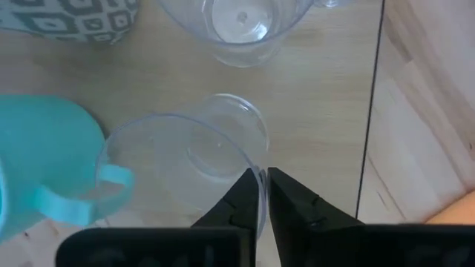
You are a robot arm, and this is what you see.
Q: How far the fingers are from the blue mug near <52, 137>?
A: Around 122 mm, I'd say.
